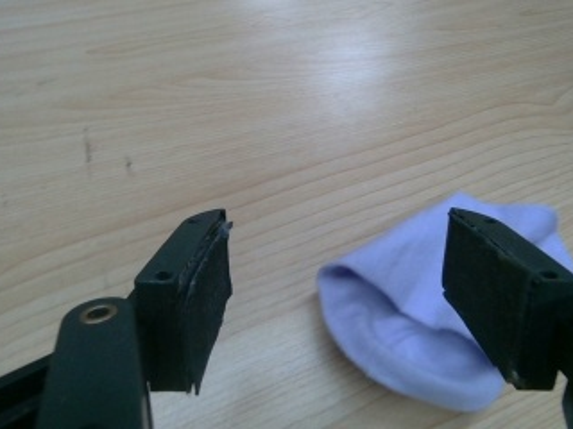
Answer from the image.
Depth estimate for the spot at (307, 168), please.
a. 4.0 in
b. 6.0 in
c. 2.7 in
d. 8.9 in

d.

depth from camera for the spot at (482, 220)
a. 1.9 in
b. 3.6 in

b.

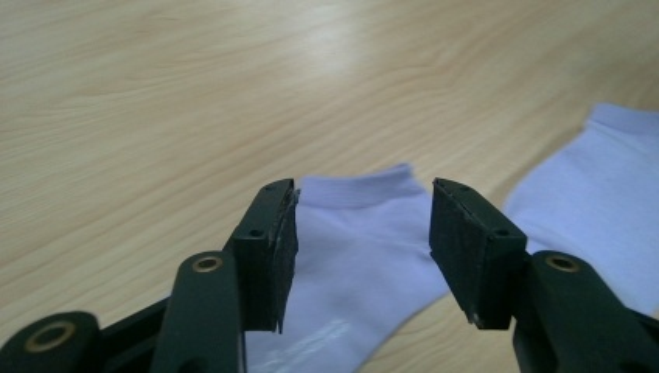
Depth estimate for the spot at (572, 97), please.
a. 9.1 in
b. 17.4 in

a.

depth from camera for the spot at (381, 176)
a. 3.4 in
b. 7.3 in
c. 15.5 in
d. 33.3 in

b.

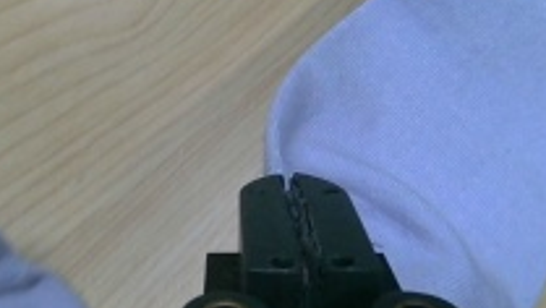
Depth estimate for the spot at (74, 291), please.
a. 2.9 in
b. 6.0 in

b.

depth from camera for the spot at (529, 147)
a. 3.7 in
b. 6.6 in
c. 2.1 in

b.

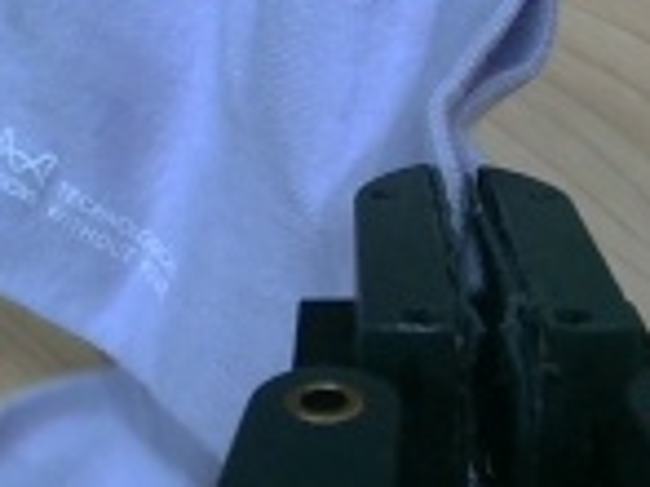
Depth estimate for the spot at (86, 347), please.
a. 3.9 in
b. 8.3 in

b.

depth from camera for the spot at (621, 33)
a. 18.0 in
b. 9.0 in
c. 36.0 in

b.

